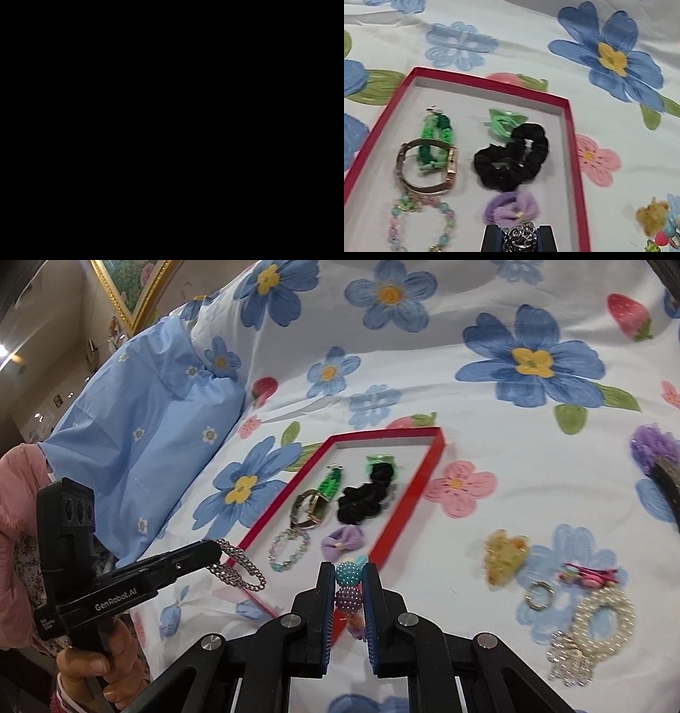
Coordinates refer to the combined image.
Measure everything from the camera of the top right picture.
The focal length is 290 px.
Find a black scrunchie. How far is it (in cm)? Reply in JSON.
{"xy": [512, 157], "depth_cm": 29.8}
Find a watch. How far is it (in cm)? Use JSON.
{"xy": [428, 172], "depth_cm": 27.5}
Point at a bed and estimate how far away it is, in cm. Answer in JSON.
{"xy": [484, 8], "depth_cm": 45.9}
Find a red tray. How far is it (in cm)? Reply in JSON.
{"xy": [575, 182], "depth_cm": 29.3}
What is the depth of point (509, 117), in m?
0.34
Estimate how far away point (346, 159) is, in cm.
24.6
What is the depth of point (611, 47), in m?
0.56
